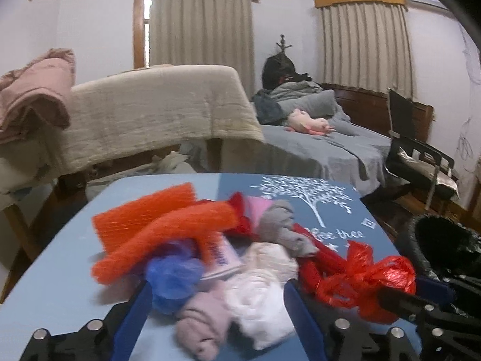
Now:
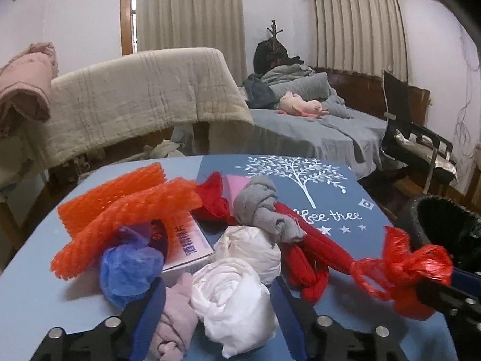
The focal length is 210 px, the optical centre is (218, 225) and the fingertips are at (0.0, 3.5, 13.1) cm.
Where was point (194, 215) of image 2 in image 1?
[224, 232]
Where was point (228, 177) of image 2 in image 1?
[249, 198]
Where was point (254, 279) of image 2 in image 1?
[279, 287]
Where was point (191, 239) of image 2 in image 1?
[222, 253]
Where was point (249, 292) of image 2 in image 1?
[276, 297]
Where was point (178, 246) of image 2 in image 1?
[211, 258]
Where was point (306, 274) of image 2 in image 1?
[317, 284]
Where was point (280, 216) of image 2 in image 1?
[298, 236]
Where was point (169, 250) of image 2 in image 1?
[204, 262]
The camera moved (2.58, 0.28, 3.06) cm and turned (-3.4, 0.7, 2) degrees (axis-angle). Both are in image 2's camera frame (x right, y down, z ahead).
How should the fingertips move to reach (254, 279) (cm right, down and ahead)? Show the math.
In image 1: (279, 287)
Lens distortion: too large to triangulate
Depth by eye ≈ 13.7 cm
Right of the camera = (x − centre x) × depth / focal length = (254 − 218) × 13.7 / 210 = 2.3 cm
Down from the camera = (y − centre y) × depth / focal length = (279 − 225) × 13.7 / 210 = 3.5 cm
Offset = (right, down, depth) − fingertips = (2.3, 3.5, 13.7) − (0.0, 3.5, 13.1) = (2.3, 0.0, 0.6) cm
Between the fingers? maybe
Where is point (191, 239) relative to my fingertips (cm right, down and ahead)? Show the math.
In image 1: (222, 253)
Lens distortion: small
Corrected for the turn = (222, 253) rotated by (3.4, -0.7, -2) degrees = (220, 240)
Disparity in x = 220 − 191 = 29 px
Pixels from centre = 220 − 218 = 2 px
Depth = (focal length × move right − pixels from centre × move ahead) / disparity = (210 × 2.58 − 2 × 3.06) / 29 = (541.8 − 6.12) / 29 = 535.68 / 29 = 18.5 cm
Right of the camera = (x − centre x) × depth / focal length = (191 − 218) × 18.5 / 210 = -2.4 cm
Down from the camera = (y − centre y) × depth / focal length = (239 − 225) × 18.5 / 210 = 1.2 cm
Offset = (right, down, depth) − fingertips = (-2.4, 1.2, 18.5) − (0.0, 3.5, 13.1) = (-2.4, -2.3, 5.4) cm
Between the fingers? no
